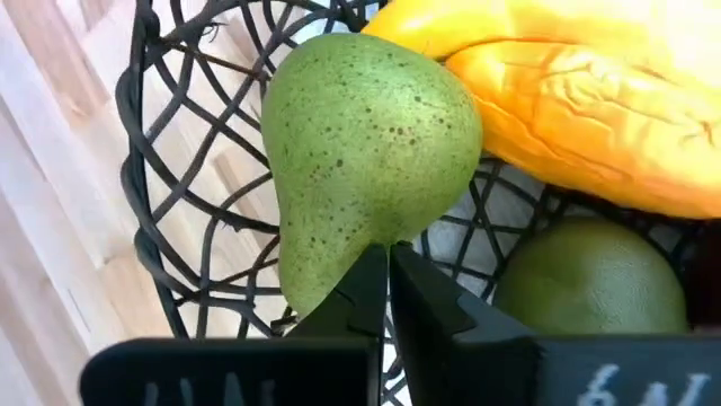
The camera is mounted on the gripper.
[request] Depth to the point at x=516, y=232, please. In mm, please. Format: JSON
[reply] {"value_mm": 183}
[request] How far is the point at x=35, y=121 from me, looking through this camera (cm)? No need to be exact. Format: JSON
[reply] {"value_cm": 28}
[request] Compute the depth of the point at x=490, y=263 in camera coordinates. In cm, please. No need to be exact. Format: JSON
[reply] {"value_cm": 19}
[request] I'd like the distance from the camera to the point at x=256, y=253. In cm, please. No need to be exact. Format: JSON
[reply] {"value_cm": 23}
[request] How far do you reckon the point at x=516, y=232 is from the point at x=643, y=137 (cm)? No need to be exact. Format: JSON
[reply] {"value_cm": 8}
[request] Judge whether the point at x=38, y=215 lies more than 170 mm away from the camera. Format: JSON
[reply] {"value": true}
